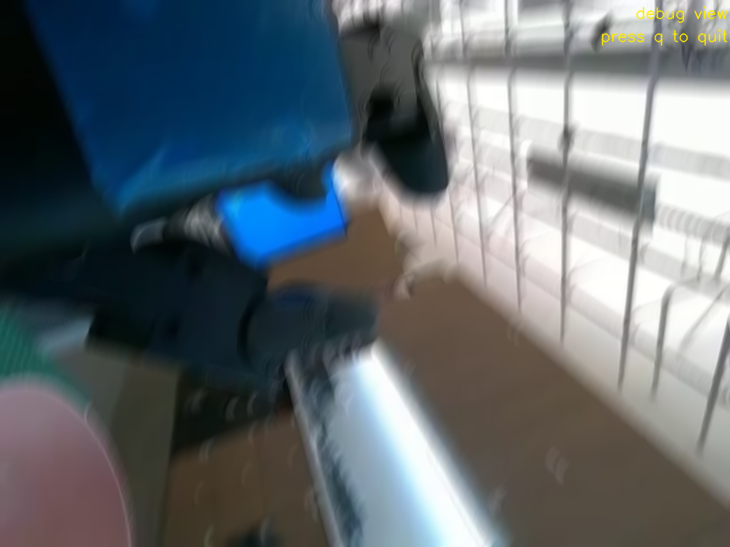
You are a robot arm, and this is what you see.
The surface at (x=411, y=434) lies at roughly 275 cm from the camera.
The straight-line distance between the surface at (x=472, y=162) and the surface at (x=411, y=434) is 258 cm.
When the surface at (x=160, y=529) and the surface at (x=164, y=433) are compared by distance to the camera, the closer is the surface at (x=160, y=529).
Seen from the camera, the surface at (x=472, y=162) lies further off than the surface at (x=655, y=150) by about 173 cm.
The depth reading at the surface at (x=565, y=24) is 266 cm.
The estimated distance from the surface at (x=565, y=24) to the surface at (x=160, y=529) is 364 cm.
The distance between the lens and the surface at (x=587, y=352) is 303 cm.
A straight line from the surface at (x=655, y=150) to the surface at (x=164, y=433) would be 328 cm long.
